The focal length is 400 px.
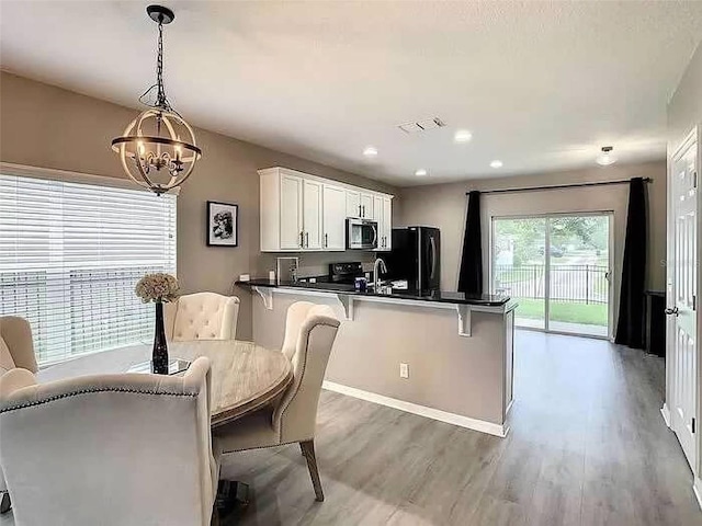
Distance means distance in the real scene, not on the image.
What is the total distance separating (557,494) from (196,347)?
2.28 meters

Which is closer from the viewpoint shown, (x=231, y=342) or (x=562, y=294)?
(x=231, y=342)

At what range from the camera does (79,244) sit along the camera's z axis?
3.09m

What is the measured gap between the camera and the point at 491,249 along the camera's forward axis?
22.6 ft

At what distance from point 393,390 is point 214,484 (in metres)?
2.15

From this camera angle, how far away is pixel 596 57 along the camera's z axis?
246 centimetres

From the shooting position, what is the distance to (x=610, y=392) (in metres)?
3.84

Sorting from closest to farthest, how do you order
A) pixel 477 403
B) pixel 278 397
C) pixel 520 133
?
1. pixel 278 397
2. pixel 477 403
3. pixel 520 133

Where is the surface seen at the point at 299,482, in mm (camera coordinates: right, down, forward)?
(-302, 1302, 2395)

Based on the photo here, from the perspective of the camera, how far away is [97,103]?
10.4 feet

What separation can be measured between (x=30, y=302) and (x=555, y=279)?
259 inches

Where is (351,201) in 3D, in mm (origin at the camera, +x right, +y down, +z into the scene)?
(7, -842, 5492)

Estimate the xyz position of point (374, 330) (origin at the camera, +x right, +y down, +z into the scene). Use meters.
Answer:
(0.21, 0.61, 3.65)

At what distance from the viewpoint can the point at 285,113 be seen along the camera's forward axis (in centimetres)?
347

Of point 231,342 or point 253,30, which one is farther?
point 231,342

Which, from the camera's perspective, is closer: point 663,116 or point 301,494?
point 301,494

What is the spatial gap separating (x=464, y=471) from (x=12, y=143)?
3.65 metres

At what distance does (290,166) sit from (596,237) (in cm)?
463

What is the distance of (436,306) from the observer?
3.26m

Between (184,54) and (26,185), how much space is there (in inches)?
58.3

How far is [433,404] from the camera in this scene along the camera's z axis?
3344 millimetres

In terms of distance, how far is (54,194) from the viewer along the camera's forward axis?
9.64 ft

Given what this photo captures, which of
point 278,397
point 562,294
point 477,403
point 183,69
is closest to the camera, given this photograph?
point 278,397
